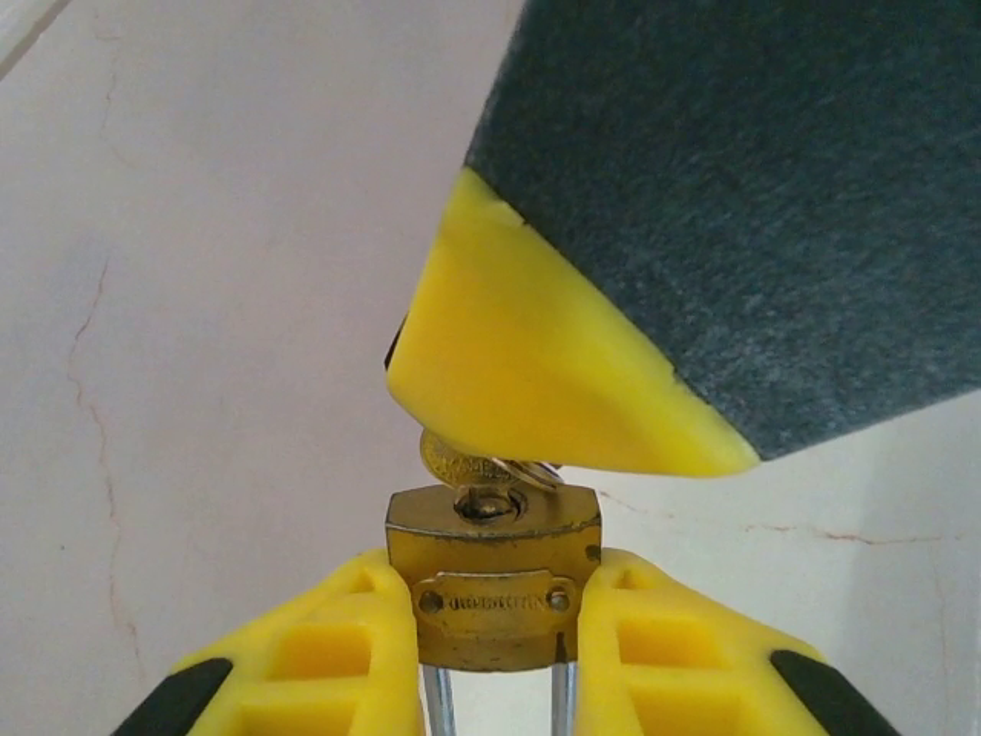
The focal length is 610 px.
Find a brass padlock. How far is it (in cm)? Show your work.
Position in the image: (495, 563)
Opposite edges: (402, 575), (589, 575)
Apparent size = 589 - 402 = 187 px
Physical size ~ 2.6 cm
Distance = focal length * physical size / apparent size = 610 * 2.6 / 187 = 8.5 cm
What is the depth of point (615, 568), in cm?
8.4
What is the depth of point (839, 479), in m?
0.20
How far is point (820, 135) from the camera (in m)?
0.04
